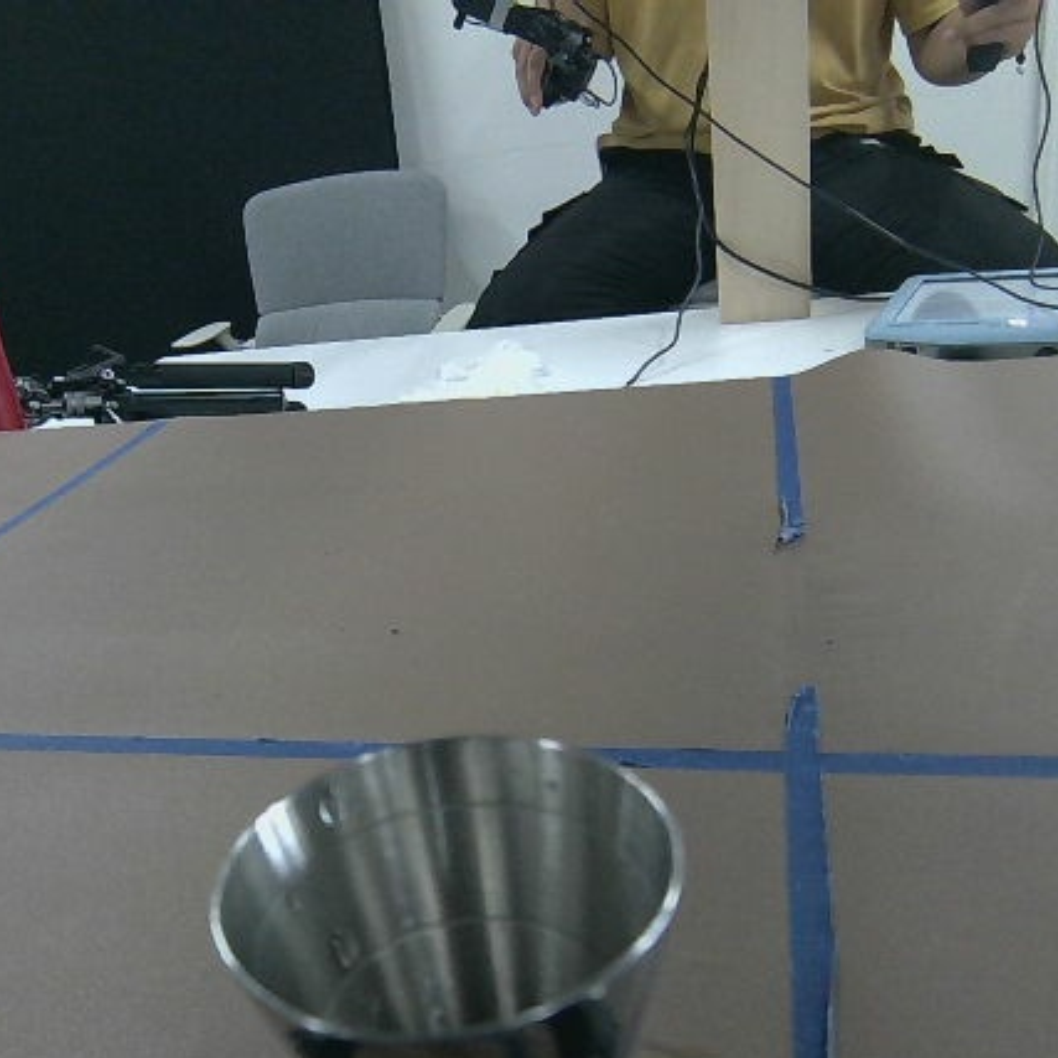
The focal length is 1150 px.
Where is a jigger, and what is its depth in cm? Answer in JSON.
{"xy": [444, 918], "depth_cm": 13.8}
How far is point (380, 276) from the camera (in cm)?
234.4
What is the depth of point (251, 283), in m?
2.550
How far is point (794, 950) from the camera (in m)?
0.260
